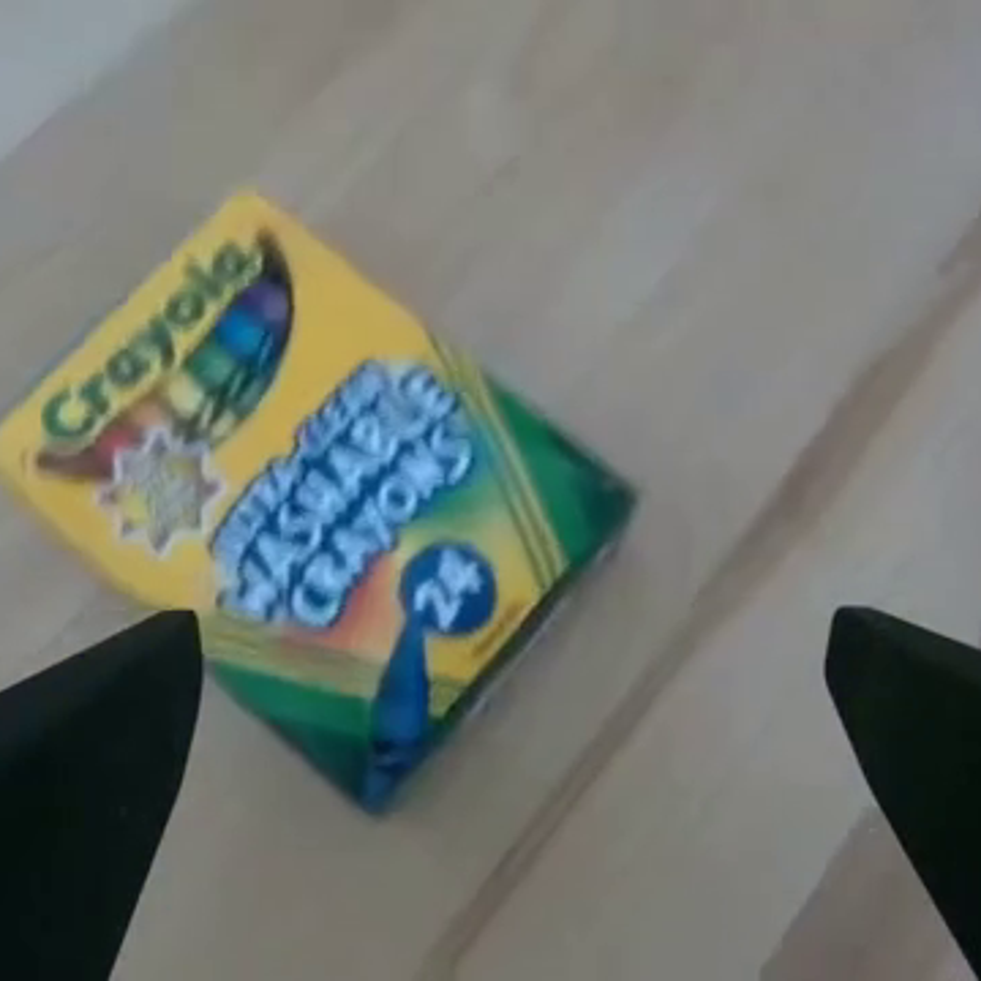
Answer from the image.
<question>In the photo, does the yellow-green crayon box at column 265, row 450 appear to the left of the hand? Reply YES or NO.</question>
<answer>YES</answer>
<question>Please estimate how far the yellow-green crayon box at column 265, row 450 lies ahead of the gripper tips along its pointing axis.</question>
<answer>5.3 centimetres</answer>
